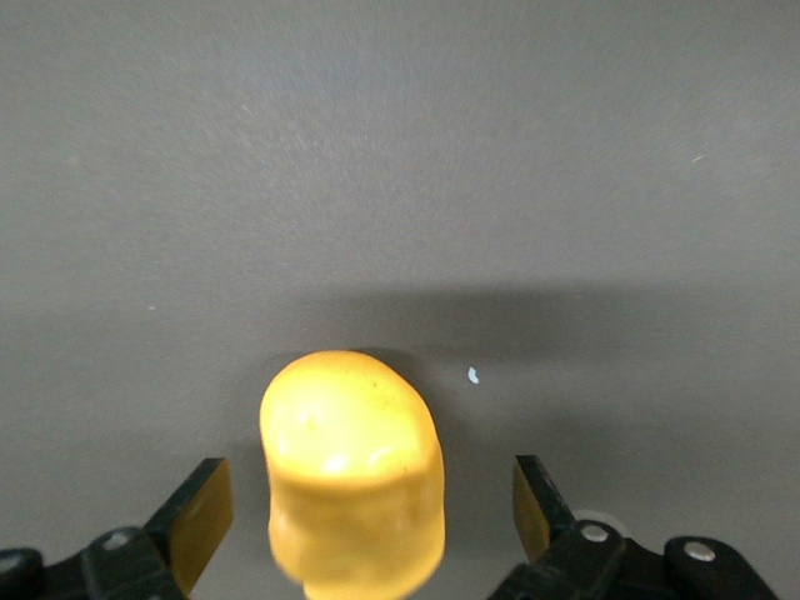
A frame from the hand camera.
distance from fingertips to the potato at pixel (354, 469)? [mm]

23 mm

